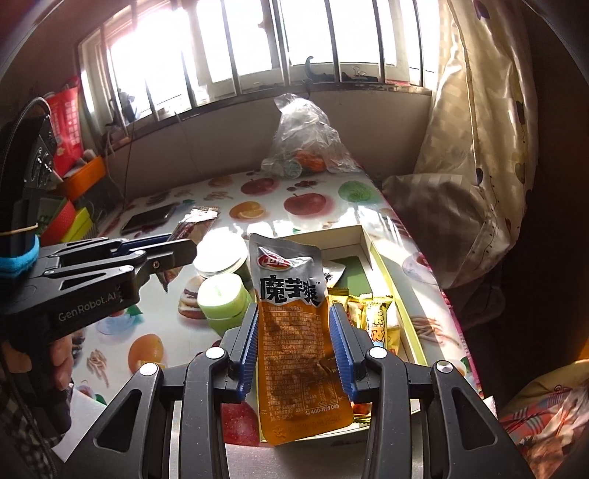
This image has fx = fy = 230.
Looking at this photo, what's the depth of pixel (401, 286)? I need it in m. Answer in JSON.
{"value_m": 0.255}
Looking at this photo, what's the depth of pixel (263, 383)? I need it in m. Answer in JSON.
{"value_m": 0.096}
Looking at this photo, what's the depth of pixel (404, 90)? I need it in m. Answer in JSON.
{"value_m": 0.484}
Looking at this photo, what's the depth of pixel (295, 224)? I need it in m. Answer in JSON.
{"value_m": 0.383}
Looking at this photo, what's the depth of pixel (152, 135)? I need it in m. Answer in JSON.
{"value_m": 0.541}
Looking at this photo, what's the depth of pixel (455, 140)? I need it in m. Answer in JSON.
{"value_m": 0.476}
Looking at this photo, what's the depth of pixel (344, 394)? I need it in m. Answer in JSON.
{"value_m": 0.102}
